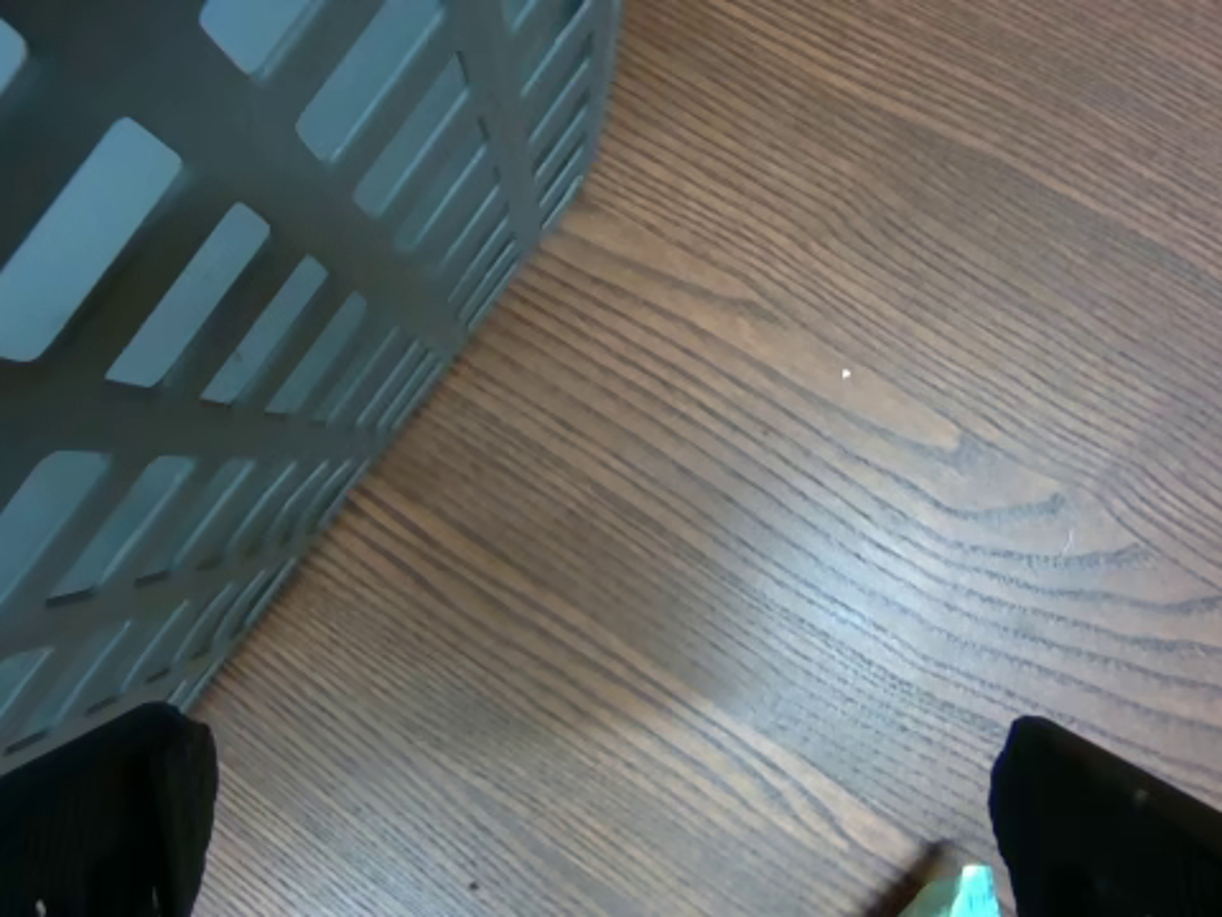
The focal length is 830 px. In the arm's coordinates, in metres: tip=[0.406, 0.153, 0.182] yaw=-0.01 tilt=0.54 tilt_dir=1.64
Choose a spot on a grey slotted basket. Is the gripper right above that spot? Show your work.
Grey slotted basket: at (161, 284)
Spot straight below the gripper: (617, 607)
Gap right in the picture ~ -0.058 m
Gap up in the picture ~ 0.057 m
Picture right, in the arm's axes = (cos(yaw), sin(yaw)) = (cos(-0.01), sin(-0.01)) = (1.000, -0.010)
Picture up, in the arm's axes = (-sin(yaw), cos(yaw)) = (0.010, 1.000)
Move = gap right * picture right + gap up * picture up = -0.058 * (1.000, -0.010) + 0.057 * (0.010, 1.000) = (-0.057, 0.058) m
Goal = tip + move = (0.406, 0.153) + (-0.057, 0.058) = (0.349, 0.211) m
Length of the move = sqrt((-0.057)**2 + 0.058**2) = 0.081 m
Lined up (within 0.02 m)? 0.081 >= 0.02, so no
